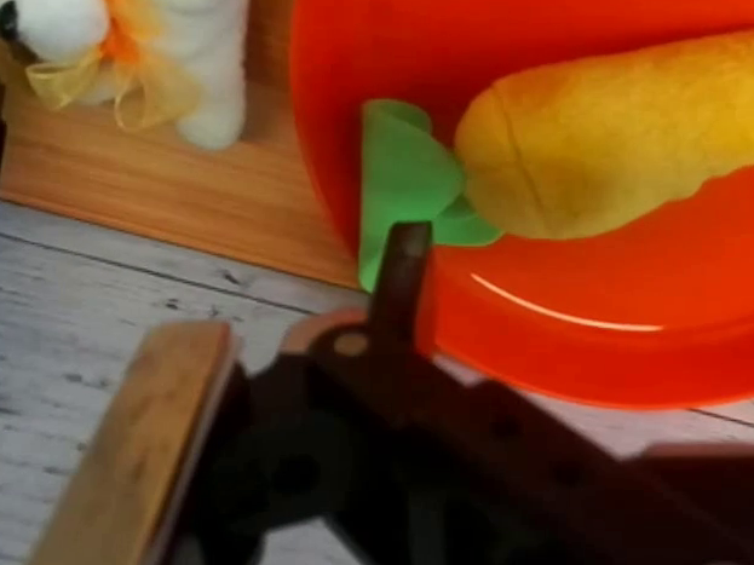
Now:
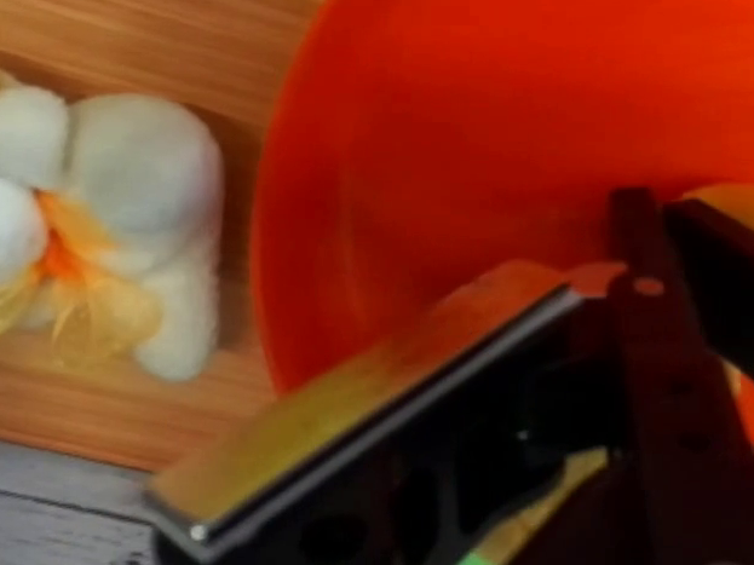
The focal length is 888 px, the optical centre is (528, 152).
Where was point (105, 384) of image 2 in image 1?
[144, 168]
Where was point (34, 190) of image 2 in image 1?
out of view
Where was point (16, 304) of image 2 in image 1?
[81, 79]
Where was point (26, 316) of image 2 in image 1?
[88, 92]
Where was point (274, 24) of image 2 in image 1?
out of view
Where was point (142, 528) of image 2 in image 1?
[176, 283]
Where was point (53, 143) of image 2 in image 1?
out of view
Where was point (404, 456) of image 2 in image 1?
on the gripper
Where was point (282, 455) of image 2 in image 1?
on the gripper
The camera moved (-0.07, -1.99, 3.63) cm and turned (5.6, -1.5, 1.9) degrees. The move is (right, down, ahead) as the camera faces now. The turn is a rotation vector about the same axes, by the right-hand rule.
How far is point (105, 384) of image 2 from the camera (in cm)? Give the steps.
Match in image 1: (144, 168)
Lens distortion: small
With the camera's turn undone = (144, 168) rotated by (-5.6, 1.5, -1.9) degrees = (171, 267)
Disparity in y = 267 − 384 = -117 px
Pixels from centre = 267 − 152 = 115 px
Depth = (focal length × move down − pixels from centre × move ahead) ÷ disparity = (888 × (-1.99) − 115 × 3.63) ÷ (-117) = (-1767.12 − 417.45) ÷ (-117) = -2184.57 ÷ (-117) = 18.7 cm
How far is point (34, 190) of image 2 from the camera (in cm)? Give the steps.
Match in image 1: out of view, so can't triangulate
Estimated depth ≈ 14.6 cm
